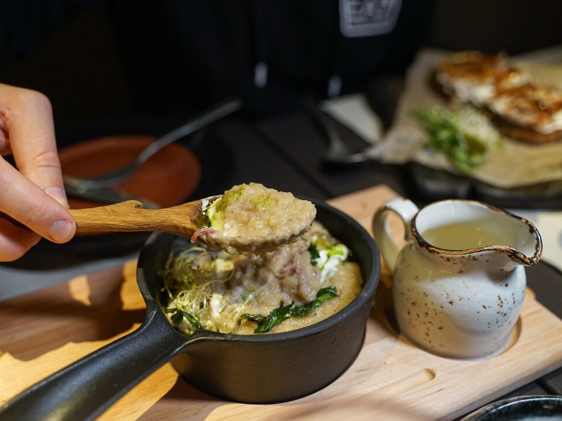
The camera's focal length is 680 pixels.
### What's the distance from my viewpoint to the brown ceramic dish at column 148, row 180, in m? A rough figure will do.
0.52m

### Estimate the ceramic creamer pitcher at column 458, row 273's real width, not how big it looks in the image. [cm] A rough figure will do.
8cm

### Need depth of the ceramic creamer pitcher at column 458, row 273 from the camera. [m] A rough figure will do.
0.34m

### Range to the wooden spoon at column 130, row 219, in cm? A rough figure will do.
34cm

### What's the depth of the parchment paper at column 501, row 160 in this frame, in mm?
558mm

